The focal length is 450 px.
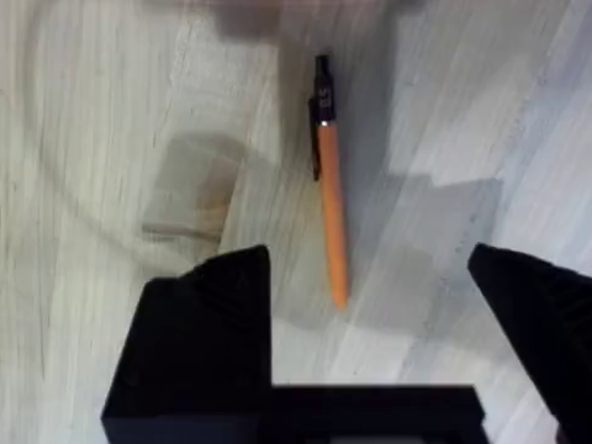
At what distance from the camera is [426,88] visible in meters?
0.239

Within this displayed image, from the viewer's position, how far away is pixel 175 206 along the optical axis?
0.252 metres

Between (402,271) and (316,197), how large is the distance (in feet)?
0.238

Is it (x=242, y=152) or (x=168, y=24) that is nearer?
(x=168, y=24)

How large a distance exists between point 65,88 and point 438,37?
0.191 m

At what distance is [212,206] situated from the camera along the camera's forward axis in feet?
0.833

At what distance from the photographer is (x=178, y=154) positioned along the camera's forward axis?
242mm

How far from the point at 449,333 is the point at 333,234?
0.359ft

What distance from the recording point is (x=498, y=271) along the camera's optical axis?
7.78 inches

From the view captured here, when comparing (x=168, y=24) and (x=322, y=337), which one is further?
(x=322, y=337)

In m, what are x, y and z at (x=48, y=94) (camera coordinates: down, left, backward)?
(-0.066, 0.128, -0.225)

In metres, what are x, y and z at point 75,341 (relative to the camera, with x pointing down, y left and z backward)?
(0.076, 0.141, -0.280)

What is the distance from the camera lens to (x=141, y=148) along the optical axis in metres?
0.239

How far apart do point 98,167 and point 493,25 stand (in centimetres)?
21.8

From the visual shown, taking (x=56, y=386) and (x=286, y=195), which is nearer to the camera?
(x=286, y=195)

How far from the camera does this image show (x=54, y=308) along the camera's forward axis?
0.271 m

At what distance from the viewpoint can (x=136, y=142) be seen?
9.36 inches

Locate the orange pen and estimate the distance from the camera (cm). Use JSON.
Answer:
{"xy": [328, 196], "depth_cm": 24.8}
